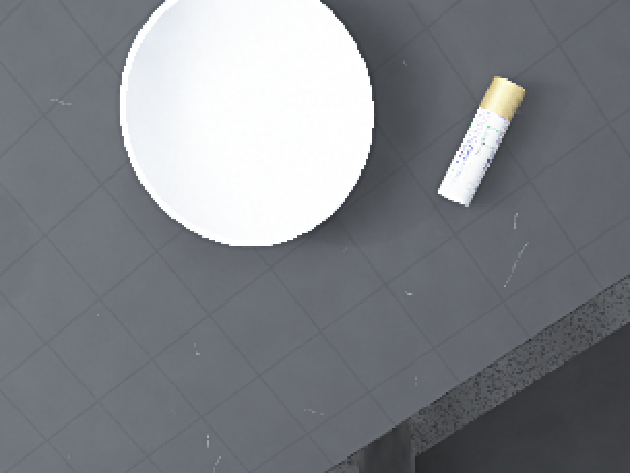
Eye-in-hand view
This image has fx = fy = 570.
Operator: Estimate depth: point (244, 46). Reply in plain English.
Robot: Point (244, 46) sits about 13.0 inches away.
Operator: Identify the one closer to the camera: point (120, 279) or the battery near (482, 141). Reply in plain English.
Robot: The closer one is the battery near (482, 141).
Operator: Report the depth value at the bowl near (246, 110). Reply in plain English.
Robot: Somewhere near 13.2 inches.
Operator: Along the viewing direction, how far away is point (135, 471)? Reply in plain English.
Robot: Looks like 14.7 inches.
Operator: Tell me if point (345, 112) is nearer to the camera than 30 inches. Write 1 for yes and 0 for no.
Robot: 1
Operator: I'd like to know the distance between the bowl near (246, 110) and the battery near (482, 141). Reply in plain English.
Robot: That's roughly 5.1 inches.
